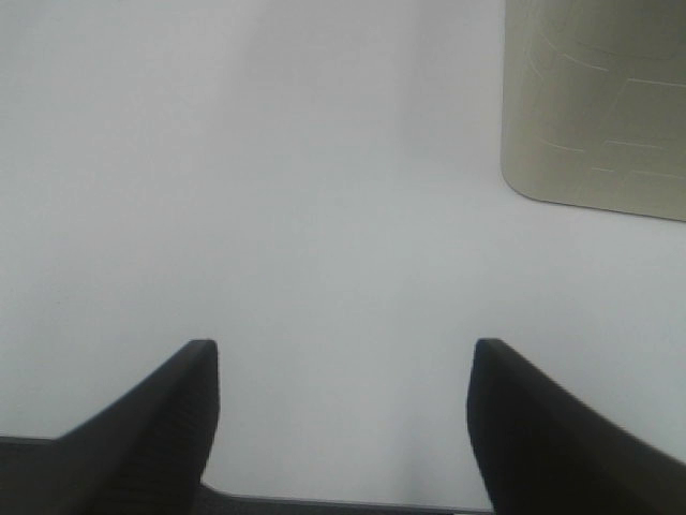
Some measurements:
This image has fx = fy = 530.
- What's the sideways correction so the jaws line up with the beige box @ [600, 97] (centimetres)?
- 15.7 cm right
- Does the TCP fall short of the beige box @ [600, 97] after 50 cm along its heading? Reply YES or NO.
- NO
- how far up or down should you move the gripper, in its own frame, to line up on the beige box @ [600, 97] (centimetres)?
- 3.6 cm up
